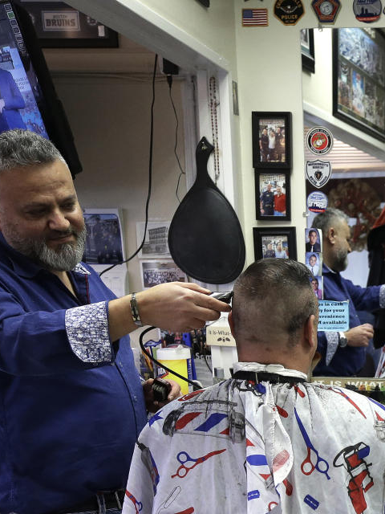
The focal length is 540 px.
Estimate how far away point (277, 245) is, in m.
2.244
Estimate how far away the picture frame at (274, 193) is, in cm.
223.0
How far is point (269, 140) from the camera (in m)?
2.219
